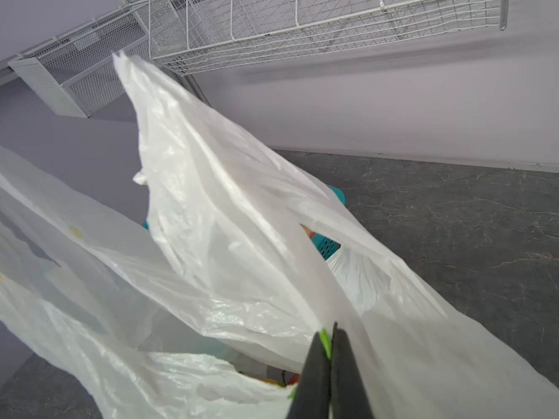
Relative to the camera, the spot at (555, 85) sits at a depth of 33 centimeters.
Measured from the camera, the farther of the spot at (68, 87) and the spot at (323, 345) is the spot at (68, 87).
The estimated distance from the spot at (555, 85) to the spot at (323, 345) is 49 centimeters.
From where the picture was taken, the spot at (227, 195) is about 10 centimeters away.
